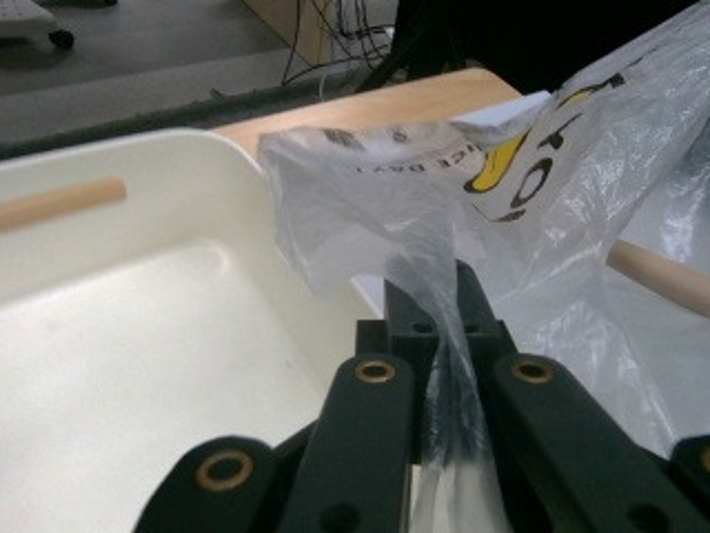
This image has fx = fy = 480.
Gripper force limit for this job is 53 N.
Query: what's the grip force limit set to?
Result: 53 N
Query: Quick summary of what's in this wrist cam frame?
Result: A black gripper is pinching a clear plastic bag with black and yellow print, next to a cream tray with a wooden handle.
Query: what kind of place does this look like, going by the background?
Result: Indoors, likely an office or lab
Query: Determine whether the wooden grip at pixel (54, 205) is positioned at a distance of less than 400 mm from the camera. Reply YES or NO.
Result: YES
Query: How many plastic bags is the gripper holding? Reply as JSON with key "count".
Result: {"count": 1}
